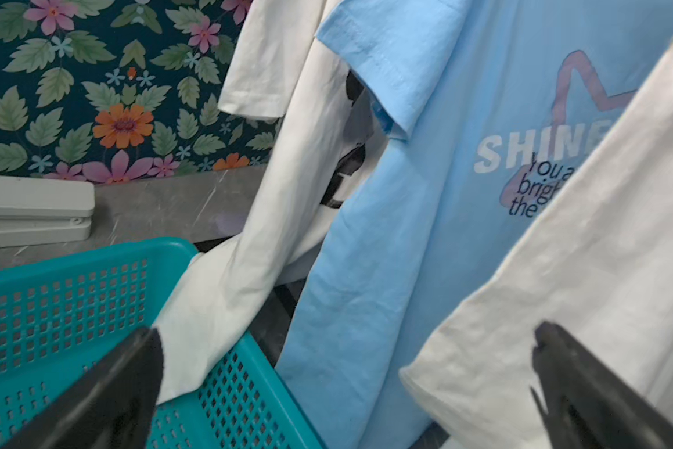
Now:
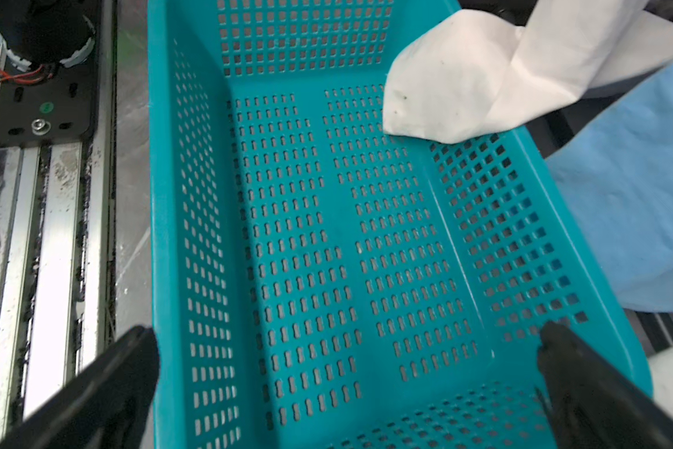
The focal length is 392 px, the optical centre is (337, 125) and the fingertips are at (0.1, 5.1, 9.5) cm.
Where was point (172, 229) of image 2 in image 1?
out of view
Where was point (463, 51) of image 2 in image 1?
[198, 294]
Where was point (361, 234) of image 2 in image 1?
out of view
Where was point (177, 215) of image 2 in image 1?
out of view
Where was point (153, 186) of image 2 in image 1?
out of view
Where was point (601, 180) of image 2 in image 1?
[310, 365]
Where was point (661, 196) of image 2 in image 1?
[342, 363]
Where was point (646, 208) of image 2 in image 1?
[339, 375]
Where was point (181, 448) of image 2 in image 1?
out of view
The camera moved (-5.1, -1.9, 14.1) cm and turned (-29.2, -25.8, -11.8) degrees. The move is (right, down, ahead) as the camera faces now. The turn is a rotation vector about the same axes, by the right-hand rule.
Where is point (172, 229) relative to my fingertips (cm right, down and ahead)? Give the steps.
Same point in image 1: out of view, so can't triangulate
Depth by eye ≈ 21.2 cm
Right of the camera ≈ -9.0 cm
Down from the camera ≈ 5.3 cm
Offset = (right, down, depth) − fingertips = (-9.0, 5.3, 21.2) − (0.1, 5.1, 9.5) = (-9.1, 0.2, 11.7) cm
Is that point where the fingertips would close? no
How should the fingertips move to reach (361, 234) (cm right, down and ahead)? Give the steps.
Same point in image 1: out of view, so can't triangulate
Depth by eye ≈ 34.1 cm
Right of the camera ≈ 2.1 cm
Down from the camera ≈ 8.9 cm
Offset = (right, down, depth) − fingertips = (2.1, 8.9, 34.1) − (0.1, 5.1, 9.5) = (2.0, 3.8, 24.6) cm
Is that point where the fingertips would close? no
